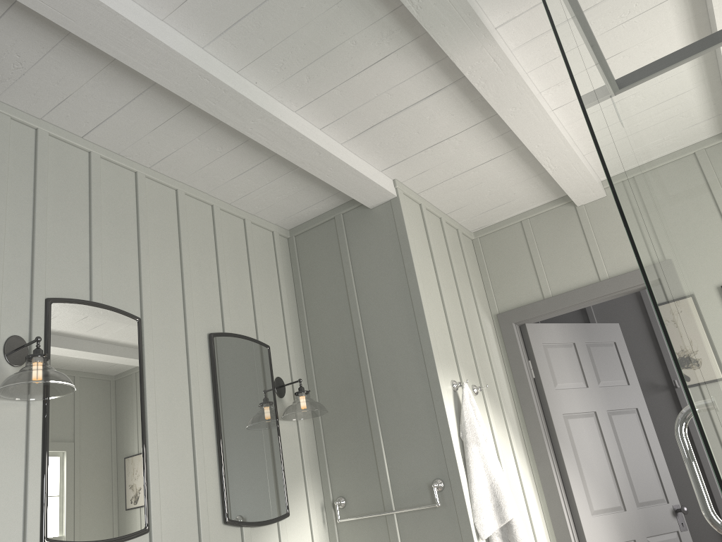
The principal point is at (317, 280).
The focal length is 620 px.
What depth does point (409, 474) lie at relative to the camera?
9.65ft

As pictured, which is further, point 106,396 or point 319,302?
point 319,302

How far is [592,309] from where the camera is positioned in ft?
15.9

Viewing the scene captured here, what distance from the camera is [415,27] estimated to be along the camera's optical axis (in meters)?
2.33

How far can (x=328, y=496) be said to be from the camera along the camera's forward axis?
125 inches

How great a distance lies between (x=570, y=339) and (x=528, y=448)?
78 centimetres

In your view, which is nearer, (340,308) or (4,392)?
(4,392)

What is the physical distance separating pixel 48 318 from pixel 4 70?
0.90 metres

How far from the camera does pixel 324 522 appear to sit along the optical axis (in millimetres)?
3118

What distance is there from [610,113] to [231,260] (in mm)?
2491

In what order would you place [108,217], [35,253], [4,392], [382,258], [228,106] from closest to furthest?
[4,392] < [35,253] < [228,106] < [108,217] < [382,258]

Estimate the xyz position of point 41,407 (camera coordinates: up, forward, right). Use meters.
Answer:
(-0.43, 2.10, -0.93)

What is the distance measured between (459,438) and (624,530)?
1.38 m

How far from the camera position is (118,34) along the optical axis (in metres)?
2.03

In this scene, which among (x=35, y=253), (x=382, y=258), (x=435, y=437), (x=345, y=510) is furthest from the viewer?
(x=382, y=258)

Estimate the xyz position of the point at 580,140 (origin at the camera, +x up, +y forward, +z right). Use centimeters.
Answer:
(73, 325, 137)

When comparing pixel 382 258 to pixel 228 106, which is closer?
pixel 228 106

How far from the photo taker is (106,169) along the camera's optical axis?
2726mm

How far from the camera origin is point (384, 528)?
295 cm

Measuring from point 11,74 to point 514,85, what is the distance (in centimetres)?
195

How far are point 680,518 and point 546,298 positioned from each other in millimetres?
1523

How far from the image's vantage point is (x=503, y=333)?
3.85 meters

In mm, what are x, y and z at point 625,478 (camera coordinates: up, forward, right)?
(-1164, 3664, 1812)
